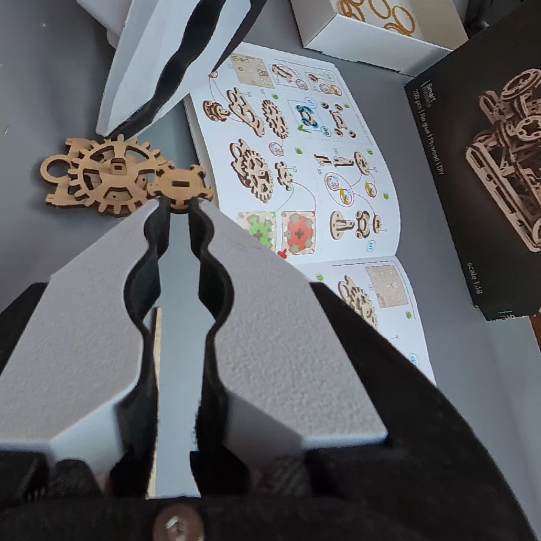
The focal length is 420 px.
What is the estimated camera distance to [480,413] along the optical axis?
0.315 m

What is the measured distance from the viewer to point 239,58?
0.859 ft

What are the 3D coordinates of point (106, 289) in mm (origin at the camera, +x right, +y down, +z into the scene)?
(-37, 4, 88)

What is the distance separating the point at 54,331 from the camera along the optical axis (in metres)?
0.077

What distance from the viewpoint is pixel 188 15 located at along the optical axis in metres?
0.165

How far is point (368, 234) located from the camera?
281 mm

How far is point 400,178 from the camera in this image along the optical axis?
0.336m

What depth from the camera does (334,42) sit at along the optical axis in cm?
31.2

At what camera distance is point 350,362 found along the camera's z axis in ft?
0.270

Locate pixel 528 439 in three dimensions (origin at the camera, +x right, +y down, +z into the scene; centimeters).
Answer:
(16.7, 11.1, 33.7)

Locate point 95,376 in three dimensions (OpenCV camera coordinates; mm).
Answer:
(-31, 18, 71)

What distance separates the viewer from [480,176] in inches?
13.17
